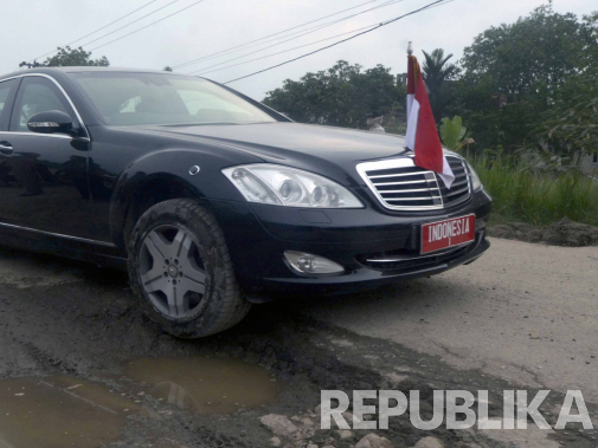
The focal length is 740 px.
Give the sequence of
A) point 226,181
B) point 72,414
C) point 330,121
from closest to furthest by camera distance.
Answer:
1. point 72,414
2. point 226,181
3. point 330,121

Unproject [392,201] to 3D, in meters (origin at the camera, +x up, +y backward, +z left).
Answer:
(0.11, -3.72, -0.46)

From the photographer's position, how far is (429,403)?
290cm

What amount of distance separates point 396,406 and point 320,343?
792 mm

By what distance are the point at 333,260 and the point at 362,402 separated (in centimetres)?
76

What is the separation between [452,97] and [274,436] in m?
55.1

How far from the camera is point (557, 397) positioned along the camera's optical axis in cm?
291

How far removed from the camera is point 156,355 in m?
3.62

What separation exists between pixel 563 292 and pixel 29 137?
3.62m

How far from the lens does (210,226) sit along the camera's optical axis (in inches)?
140

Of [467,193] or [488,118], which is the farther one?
[488,118]

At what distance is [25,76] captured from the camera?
5.28 m

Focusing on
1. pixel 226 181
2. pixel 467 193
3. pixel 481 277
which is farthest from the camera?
pixel 481 277

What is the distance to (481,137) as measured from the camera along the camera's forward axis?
52710mm

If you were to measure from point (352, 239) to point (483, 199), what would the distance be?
1346 mm

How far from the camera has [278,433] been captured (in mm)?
2695

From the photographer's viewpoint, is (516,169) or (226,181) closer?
(226,181)

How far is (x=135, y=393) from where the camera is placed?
3120 millimetres

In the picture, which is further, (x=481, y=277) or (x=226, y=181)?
(x=481, y=277)

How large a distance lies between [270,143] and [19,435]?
1961mm

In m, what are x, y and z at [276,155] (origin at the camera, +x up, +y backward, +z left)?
(0.34, -3.72, 0.12)

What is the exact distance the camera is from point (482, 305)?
14.2 ft

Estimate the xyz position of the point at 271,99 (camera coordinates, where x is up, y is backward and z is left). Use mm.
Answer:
(8861, -52932, 1978)
